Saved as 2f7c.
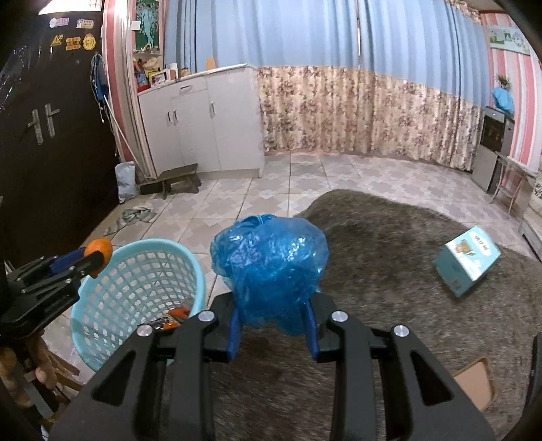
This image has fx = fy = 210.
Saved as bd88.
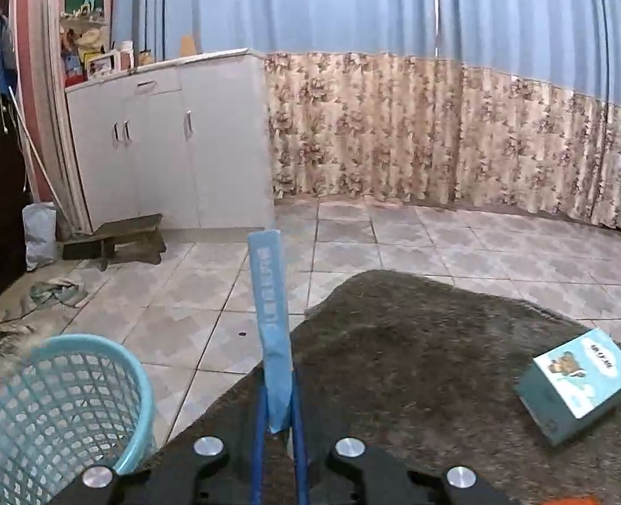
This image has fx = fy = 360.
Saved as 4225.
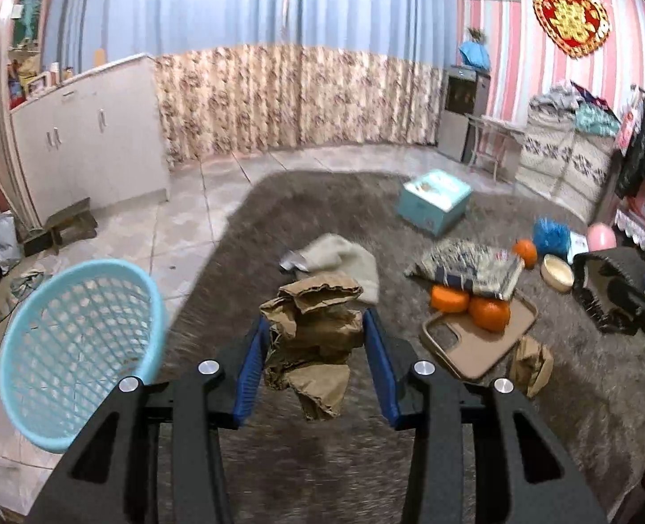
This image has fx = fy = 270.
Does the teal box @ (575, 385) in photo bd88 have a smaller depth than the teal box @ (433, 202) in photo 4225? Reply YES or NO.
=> YES
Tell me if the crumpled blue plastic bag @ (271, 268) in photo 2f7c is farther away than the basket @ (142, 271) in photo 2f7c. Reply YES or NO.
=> NO
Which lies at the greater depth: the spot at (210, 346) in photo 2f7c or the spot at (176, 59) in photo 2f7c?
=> the spot at (176, 59) in photo 2f7c
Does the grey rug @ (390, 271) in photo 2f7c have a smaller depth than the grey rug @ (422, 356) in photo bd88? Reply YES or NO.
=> YES
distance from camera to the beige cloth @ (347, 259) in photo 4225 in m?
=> roughly 0.27 metres
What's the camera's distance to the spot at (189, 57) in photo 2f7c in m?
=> roughly 1.42 metres
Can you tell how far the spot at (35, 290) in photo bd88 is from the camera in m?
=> roughly 1.28 metres
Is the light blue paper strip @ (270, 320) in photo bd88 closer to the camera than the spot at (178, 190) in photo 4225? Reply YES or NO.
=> YES
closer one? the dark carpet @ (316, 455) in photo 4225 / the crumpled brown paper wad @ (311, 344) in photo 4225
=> the crumpled brown paper wad
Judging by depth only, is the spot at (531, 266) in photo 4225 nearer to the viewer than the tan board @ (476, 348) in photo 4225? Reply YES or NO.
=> NO
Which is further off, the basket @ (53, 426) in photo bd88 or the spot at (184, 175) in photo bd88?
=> the spot at (184, 175) in photo bd88
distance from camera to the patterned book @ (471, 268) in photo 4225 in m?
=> roughly 0.26 metres
